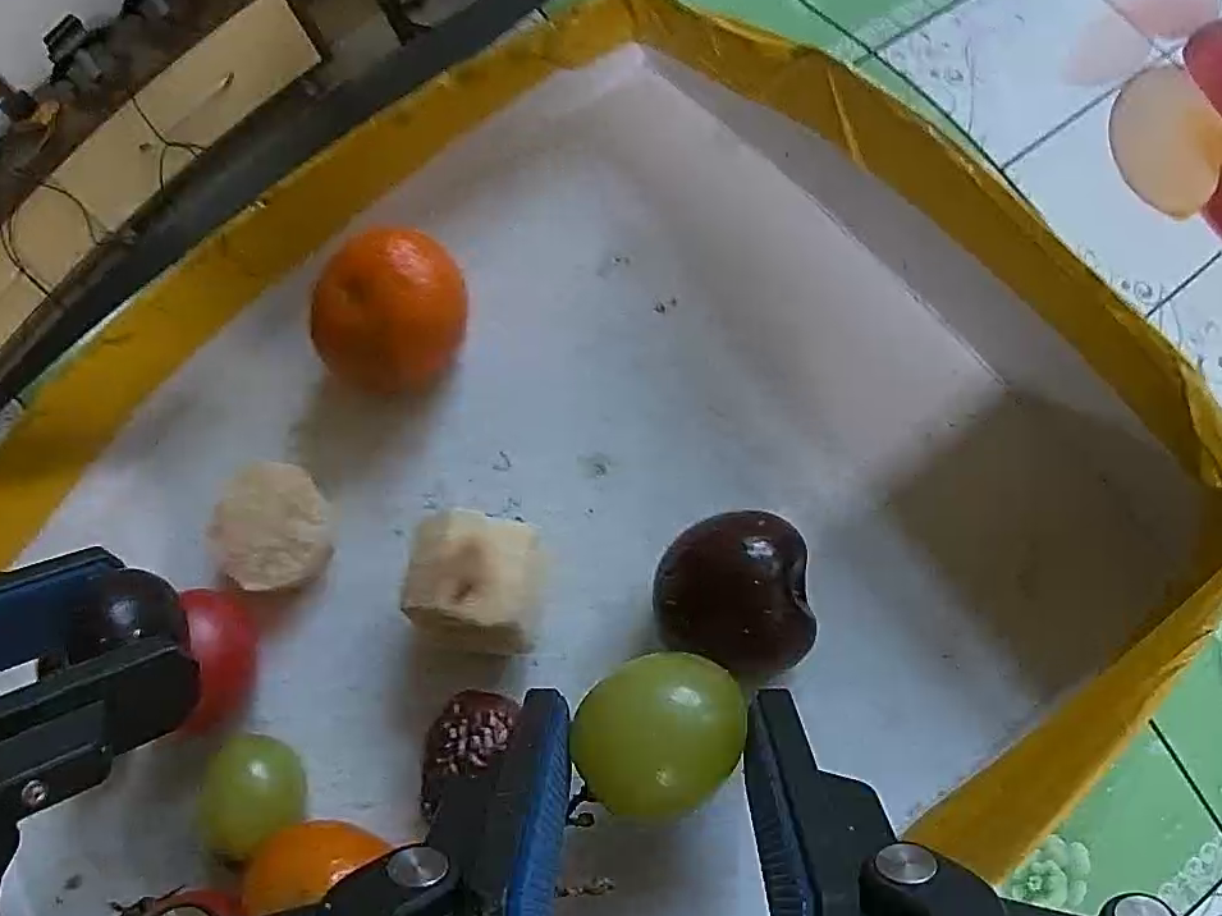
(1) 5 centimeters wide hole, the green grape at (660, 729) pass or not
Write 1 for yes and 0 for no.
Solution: 1
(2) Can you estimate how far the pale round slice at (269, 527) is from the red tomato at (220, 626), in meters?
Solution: Close to 0.024 meters.
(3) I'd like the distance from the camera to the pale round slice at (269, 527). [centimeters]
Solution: Estimated at 16.0 centimeters.
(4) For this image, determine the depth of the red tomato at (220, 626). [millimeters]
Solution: The camera is 149 millimeters from the red tomato at (220, 626).
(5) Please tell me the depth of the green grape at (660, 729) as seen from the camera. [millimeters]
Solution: Approximately 112 millimeters.
